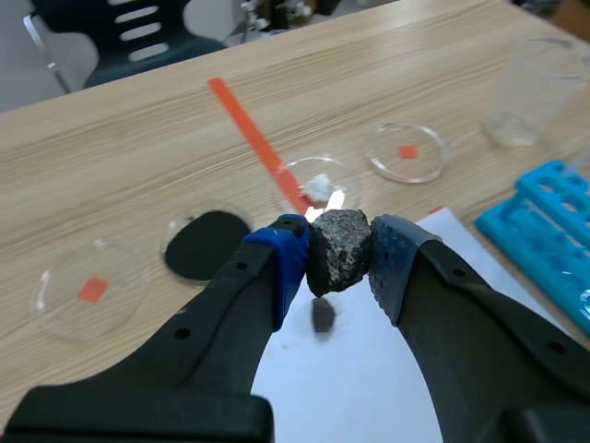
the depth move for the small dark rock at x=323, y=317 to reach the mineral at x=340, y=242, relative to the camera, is closer
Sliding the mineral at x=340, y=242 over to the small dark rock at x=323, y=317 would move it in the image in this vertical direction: down.
